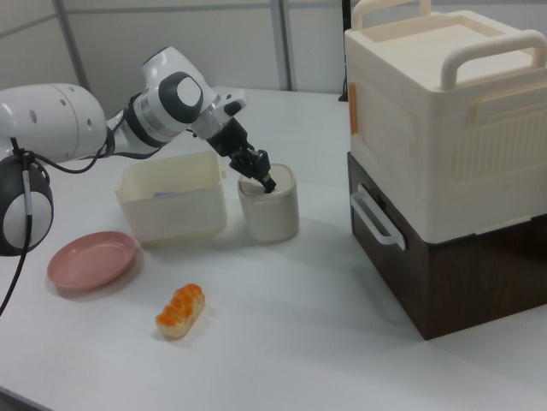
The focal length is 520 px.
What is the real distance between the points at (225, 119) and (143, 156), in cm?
17.2
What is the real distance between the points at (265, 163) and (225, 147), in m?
0.088
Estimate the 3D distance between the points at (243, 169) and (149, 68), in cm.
28.0
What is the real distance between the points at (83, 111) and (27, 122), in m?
0.085
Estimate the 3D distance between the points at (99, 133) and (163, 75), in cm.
23.6
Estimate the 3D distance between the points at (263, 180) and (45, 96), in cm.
51.9
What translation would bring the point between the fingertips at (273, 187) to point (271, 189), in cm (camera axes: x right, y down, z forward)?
-0.4, 0.4, -1.1
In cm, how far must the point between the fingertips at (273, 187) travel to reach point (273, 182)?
1.8
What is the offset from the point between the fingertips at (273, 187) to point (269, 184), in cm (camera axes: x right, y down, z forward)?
-0.7, -0.7, -2.0
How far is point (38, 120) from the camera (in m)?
0.651
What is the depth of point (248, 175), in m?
1.119
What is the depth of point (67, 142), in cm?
69.1
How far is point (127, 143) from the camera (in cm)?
94.3
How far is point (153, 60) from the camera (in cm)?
95.0
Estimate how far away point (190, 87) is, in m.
0.934
